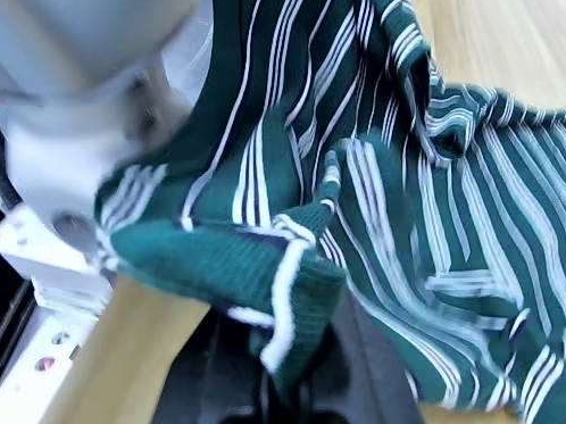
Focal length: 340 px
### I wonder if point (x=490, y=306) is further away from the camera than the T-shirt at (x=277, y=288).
Yes

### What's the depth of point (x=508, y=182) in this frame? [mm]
Somewhere near 236 millimetres.

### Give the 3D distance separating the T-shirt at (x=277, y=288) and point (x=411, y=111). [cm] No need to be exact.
~23 centimetres

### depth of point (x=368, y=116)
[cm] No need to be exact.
Approximately 25 centimetres.

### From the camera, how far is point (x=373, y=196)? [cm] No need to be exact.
Point (x=373, y=196) sits about 21 centimetres away.

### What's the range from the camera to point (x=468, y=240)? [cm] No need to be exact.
It's roughly 20 centimetres from the lens.

